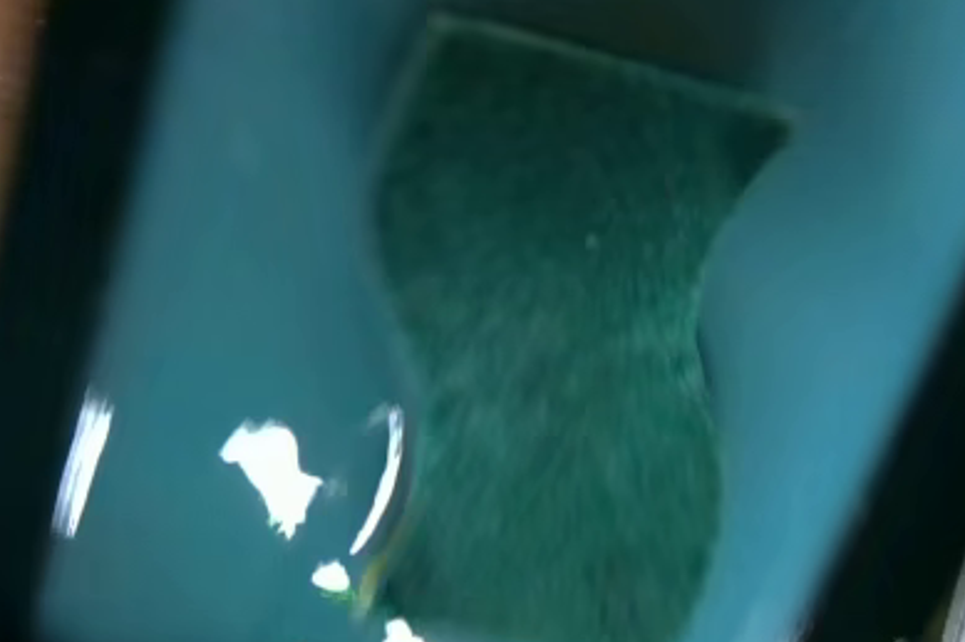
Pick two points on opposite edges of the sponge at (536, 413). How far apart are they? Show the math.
Real size ≈ 13.2 cm
Endpoints: (496, 637), (602, 52)
Apparent size = √((602 − 496)² + (637 − 52)²) = 595 px
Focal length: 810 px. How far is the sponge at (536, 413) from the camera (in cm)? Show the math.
Distance = focal length × real size ÷ apparent size = 810 × 13.2 ÷ 595 = 18.0 cm
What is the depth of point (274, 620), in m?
0.184
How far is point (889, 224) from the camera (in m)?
0.179
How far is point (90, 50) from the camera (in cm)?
14.4
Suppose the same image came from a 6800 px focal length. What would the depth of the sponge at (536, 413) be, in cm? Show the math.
Distance = focal length × real size ÷ apparent size = 6800 × 13.2 ÷ 595 = 150.9 cm
